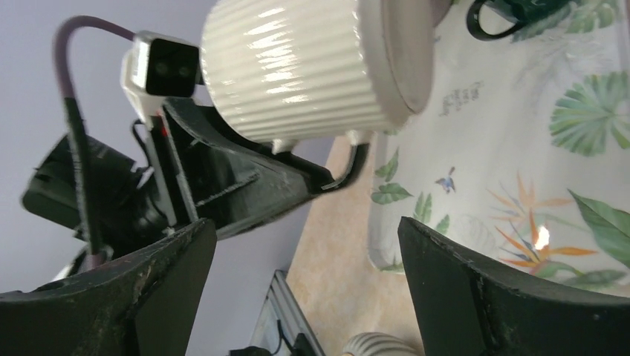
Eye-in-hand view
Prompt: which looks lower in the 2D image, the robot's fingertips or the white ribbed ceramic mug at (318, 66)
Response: the robot's fingertips

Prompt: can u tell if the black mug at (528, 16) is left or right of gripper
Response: right

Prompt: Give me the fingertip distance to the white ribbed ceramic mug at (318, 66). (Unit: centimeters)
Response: 6.9 cm

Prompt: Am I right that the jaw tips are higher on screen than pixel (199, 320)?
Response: yes

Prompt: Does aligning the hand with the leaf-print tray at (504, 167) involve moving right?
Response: yes

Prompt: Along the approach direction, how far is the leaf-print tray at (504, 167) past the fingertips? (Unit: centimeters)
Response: 13.3 cm

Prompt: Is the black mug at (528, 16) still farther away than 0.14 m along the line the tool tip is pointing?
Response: yes

